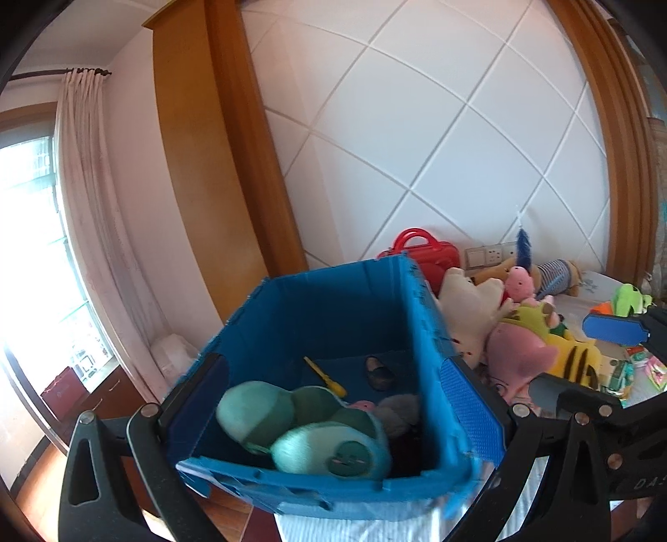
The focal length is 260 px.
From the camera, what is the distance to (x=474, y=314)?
0.53m

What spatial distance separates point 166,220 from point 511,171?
1572 millimetres

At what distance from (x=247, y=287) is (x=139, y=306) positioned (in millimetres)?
796

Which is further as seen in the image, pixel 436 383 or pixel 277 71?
pixel 277 71

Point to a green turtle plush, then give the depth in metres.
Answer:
[300,434], 0.259 metres

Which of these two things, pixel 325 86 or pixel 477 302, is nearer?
pixel 477 302

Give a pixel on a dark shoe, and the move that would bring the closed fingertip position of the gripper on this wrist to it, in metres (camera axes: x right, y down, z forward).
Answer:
(379, 371), offset (0.128, 0.207, 0.528)

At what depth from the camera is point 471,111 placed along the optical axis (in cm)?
68.4

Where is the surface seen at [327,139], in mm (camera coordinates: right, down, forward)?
(-20, -517, 825)

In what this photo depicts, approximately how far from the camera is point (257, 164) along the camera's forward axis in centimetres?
79.3

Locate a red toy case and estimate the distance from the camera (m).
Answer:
(425, 254), 0.808 m

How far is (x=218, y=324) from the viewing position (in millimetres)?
1256

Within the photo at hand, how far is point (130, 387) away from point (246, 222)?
113.0 centimetres

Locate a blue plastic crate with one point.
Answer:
(421, 334)

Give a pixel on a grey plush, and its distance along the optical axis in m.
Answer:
(400,413), 0.401 m

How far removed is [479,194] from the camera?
2.653 feet

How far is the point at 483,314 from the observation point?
20.39 inches

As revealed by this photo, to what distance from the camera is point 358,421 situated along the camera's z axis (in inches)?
14.66

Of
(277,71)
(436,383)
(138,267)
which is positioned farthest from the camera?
(138,267)

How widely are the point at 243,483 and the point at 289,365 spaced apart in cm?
49.7

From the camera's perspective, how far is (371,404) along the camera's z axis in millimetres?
538

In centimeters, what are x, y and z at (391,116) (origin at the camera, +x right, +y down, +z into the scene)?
(20.8, -59.0, 75.5)
